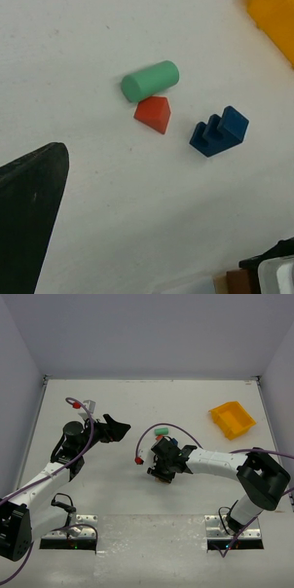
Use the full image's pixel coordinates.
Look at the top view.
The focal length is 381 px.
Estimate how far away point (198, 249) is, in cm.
38.5
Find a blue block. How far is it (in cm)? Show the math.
Location: (218, 131)
Endpoints: (210, 116), (228, 148)
Size in pixels = √((228 - 210)² + (148 - 116)²) = 37 px
Physical size ≈ 3.8 cm
Distance = focal length × physical size / size in pixels = 381 × 3.8 / 37 = 39.1 cm
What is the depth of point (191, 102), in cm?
45.6
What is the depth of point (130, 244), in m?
0.34
